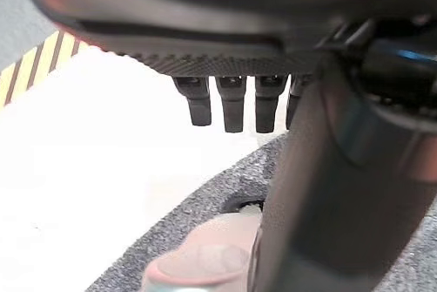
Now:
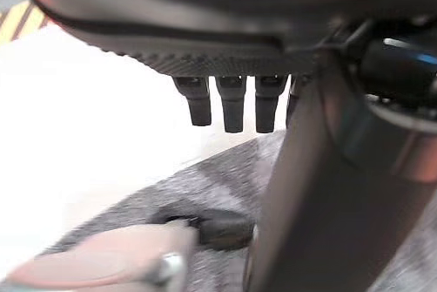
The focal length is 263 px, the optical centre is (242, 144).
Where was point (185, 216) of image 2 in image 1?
[256, 201]
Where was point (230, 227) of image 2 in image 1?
hidden
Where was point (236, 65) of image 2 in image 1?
on the gripper
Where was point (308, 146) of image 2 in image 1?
on the gripper
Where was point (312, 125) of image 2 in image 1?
on the gripper
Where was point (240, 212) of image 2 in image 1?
hidden
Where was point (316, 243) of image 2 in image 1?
on the gripper
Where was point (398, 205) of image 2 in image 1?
on the gripper
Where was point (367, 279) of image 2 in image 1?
on the gripper
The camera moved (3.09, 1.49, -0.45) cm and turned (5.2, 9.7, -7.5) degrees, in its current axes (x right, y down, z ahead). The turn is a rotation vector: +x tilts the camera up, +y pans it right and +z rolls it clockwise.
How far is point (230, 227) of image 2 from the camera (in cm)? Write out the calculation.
In image 1: hidden, so can't triangulate
Depth by eye ≈ 46.5 cm
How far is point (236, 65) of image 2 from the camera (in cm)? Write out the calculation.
In image 1: it moves with the camera, so can't triangulate
Depth by eye ≈ 7.7 cm
